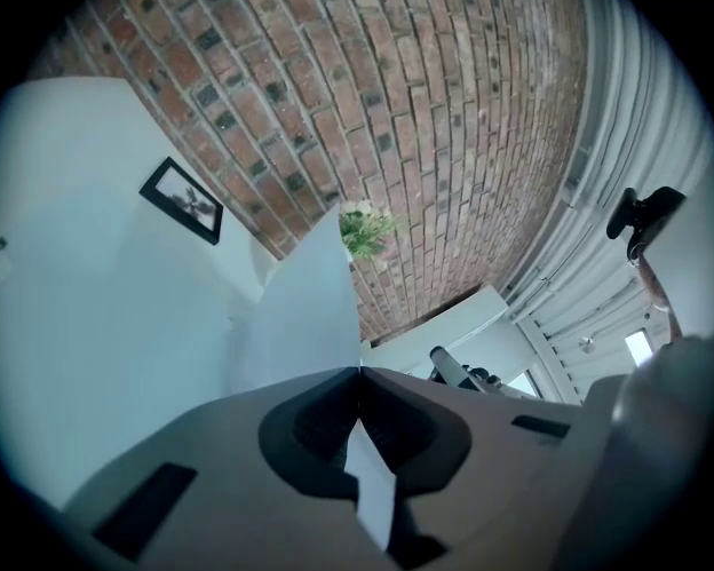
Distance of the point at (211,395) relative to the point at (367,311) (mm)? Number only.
908
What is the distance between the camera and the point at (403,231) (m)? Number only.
0.628
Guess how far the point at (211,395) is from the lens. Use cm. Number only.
14.7
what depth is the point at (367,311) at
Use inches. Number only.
40.3
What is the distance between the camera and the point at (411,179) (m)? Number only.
0.465
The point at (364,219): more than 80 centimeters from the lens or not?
No.
